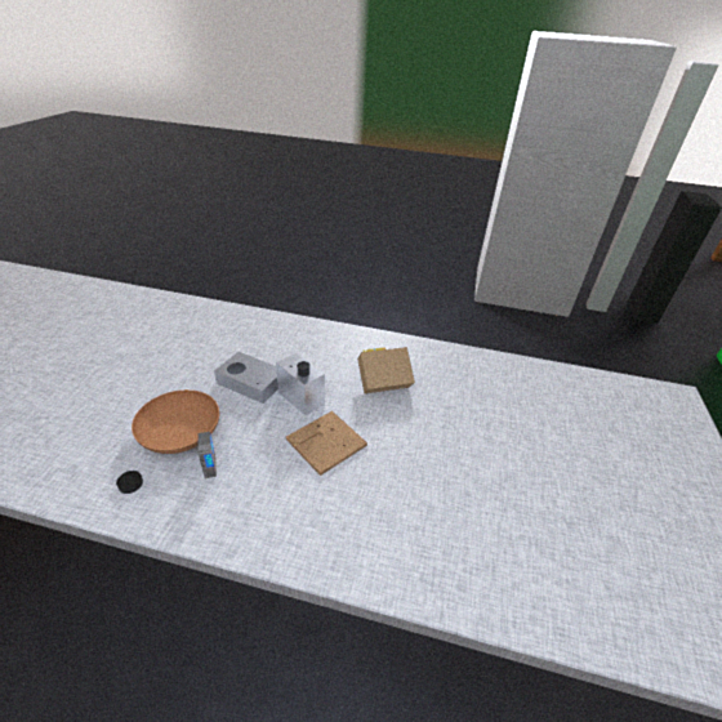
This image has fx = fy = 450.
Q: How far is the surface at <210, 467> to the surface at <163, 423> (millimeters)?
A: 156
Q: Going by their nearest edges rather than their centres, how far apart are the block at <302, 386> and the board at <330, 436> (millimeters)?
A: 24
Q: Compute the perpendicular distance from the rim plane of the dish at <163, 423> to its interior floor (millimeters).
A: 30
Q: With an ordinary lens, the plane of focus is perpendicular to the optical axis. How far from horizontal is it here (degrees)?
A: 51
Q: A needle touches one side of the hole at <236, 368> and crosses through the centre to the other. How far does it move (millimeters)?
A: 36
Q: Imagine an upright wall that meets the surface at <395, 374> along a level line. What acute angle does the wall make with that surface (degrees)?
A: 56
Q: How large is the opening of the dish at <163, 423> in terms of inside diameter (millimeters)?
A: 134
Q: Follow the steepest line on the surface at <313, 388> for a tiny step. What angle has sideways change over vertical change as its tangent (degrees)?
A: 1
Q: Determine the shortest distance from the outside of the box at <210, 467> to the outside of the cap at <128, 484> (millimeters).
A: 89
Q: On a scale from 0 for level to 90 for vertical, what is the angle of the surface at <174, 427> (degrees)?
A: 0
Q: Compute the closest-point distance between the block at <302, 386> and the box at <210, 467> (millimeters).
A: 165
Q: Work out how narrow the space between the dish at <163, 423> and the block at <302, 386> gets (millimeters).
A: 115
